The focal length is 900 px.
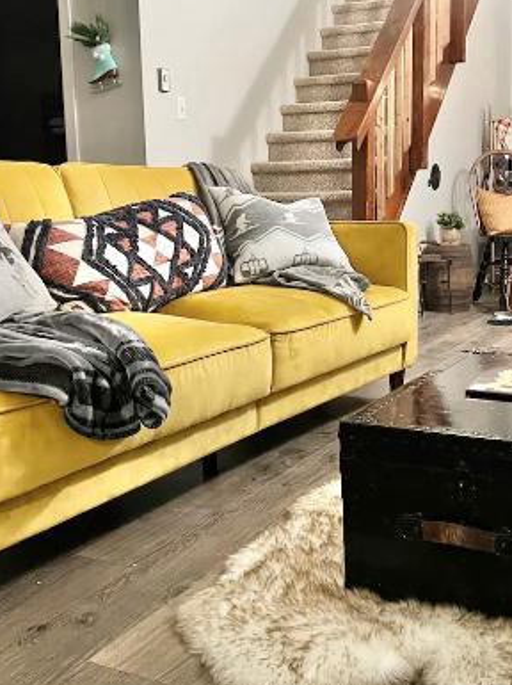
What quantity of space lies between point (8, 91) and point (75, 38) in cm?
306

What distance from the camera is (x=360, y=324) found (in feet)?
9.88

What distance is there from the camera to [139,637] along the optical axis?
1.72 metres

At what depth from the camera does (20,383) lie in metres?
1.77

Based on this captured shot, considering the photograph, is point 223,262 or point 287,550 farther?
point 223,262

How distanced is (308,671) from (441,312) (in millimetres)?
4313

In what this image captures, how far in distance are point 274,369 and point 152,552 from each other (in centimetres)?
70

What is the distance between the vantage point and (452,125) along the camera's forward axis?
20.0ft

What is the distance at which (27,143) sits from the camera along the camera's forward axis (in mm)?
7235

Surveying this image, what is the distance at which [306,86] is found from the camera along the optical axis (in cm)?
568

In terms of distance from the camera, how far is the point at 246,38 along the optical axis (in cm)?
509

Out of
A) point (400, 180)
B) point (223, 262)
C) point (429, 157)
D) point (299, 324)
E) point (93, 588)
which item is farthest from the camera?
point (429, 157)

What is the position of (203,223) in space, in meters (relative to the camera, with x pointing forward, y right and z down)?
(3.10, -0.18, -0.41)

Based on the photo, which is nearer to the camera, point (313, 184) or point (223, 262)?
point (223, 262)

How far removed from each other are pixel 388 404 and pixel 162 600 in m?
0.61

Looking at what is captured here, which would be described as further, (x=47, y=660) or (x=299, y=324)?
(x=299, y=324)

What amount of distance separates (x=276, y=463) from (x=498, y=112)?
5.17 metres

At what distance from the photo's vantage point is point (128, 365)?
1.94 m

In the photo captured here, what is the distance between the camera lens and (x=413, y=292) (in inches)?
135

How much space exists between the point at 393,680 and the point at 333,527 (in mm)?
621

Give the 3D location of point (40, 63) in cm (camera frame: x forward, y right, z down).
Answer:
(708, -169, -219)

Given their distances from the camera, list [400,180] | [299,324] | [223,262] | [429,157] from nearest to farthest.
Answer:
[299,324]
[223,262]
[400,180]
[429,157]

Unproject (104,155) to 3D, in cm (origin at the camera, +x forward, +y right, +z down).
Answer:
(454, -76, -94)
